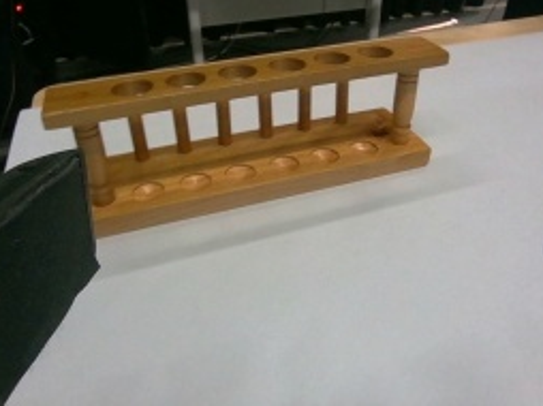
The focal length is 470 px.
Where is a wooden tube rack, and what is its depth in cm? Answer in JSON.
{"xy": [157, 186], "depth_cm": 29.8}
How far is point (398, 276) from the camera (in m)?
0.249
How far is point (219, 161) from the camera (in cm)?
32.0
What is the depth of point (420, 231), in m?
0.278
